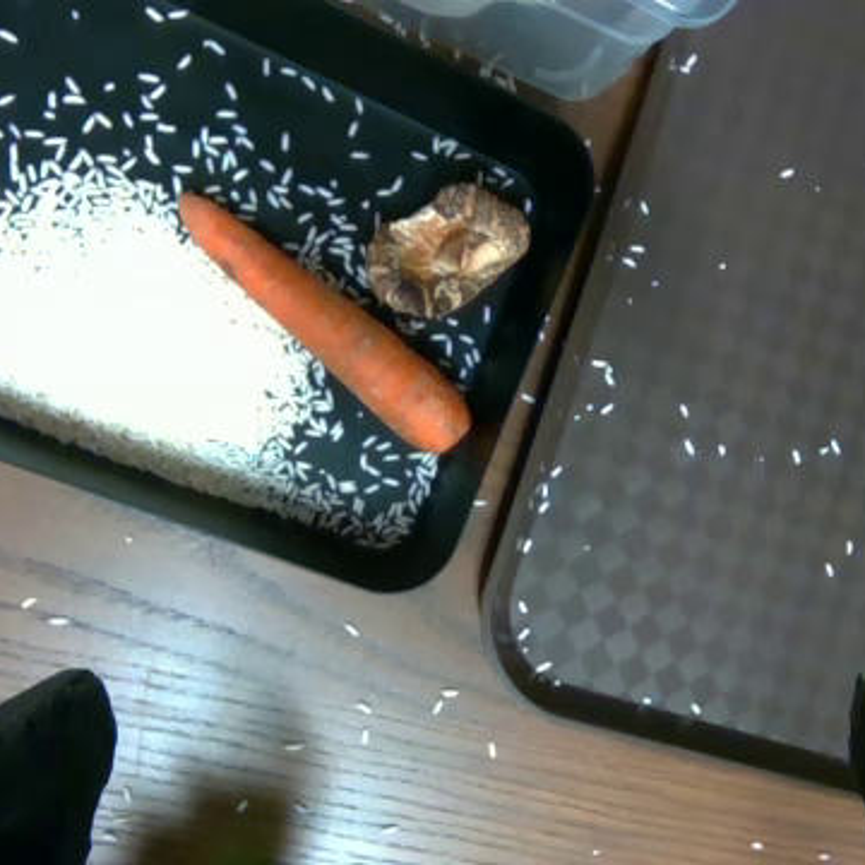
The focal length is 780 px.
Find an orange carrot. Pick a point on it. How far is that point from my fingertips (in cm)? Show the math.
Where the fingertips would meet: pixel (476, 710), depth ≈ 9.5 cm
Orange carrot: pixel (390, 376), depth ≈ 28.8 cm
Forward = object depth − fingertip depth = 28.8 − 9.5 = 19.3 cm
Right of the fingertips ≈ -3.4 cm
Down from the fingertips ≈ -5.5 cm
Distance = √(forward² + right² + down²) = √(19.3² + (-3.4)² + (-5.5)²) = 20.4 cm
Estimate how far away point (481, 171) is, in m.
0.320
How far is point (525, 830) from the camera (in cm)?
33.2
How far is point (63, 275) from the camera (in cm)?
28.6
